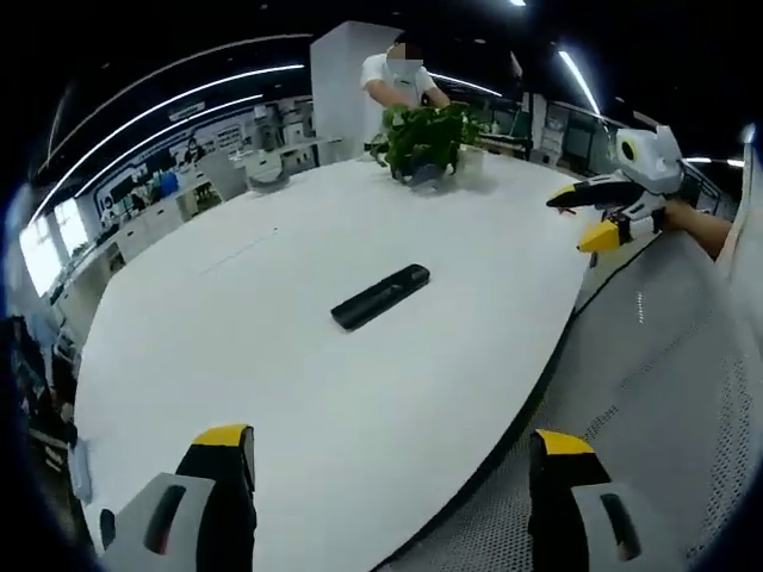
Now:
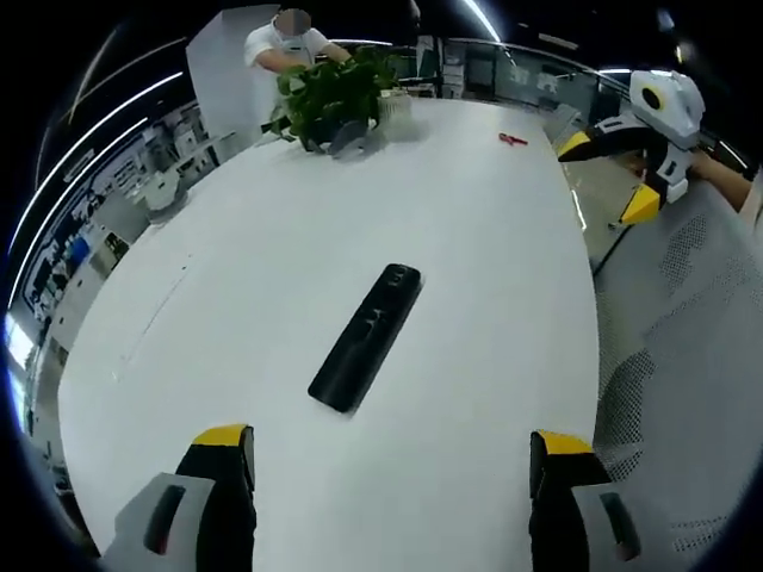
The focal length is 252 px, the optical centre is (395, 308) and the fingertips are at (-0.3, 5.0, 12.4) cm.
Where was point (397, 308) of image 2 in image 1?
[407, 288]
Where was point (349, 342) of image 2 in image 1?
[369, 294]
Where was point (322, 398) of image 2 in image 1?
[338, 318]
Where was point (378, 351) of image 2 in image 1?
[384, 305]
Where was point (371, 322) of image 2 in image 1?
[387, 290]
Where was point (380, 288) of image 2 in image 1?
[402, 274]
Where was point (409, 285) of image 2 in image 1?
[420, 278]
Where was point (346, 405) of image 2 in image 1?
[350, 325]
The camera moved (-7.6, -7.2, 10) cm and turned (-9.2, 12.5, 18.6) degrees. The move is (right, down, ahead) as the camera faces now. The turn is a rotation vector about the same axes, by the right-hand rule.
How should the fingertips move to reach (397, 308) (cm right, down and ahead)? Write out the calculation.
In image 1: (407, 288)
Lens distortion: small
Without the rotation = (407, 288) rotated by (9.2, -12.5, -18.6) degrees = (338, 252)
Disparity in x = 338 - 397 = -59 px
Pixels from centre = 338 - 395 = -57 px
Depth = (focal length * move right - pixels from centre * move ahead) / disparity = (252 * (-7.6) - (-57) * 10) / (-59) = (-1915.2 - (-570)) / (-59) = -1345.2 / (-59) = 22.8 cm
Right of the camera = (x - centre x) * depth / focal length = (397 - 395) * 22.8 / 252 = 0.2 cm
Down from the camera = (y - centre y) * depth / focal length = (308 - 308) * 22.8 / 252 = 0.0 cm
From the fingertips = (right, down, depth) - fingertips = (0.2, 0.0, 22.8) - (-0.3, 5.0, 12.4) = (0.5, -5.0, 10.4) cm
Between the fingers? no
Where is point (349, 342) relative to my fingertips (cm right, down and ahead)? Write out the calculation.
In image 1: (369, 294)
Lens distortion: small
Without the rotation = (369, 294) rotated by (9.2, -12.5, -18.6) degrees = (301, 271)
Disparity in y = 271 - 342 = -71 px
Pixels from centre = 271 - 308 = -37 px
Depth = (focal length * move down - pixels from centre * move ahead) / disparity = (252 * (-7.2) - (-37) * 10) / (-71) = (-1814.4 - (-370)) / (-71) = -1444.4 / (-71) = 20.3 cm
Right of the camera = (x - centre x) * depth / focal length = (349 - 395) * 20.3 / 252 = -3.7 cm
Down from the camera = (y - centre y) * depth / focal length = (342 - 308) * 20.3 / 252 = 2.7 cm
From the fingertips = (right, down, depth) - fingertips = (-3.7, 2.7, 20.3) - (-0.3, 5.0, 12.4) = (-3.4, -2.3, 7.9) cm
Between the fingers? no
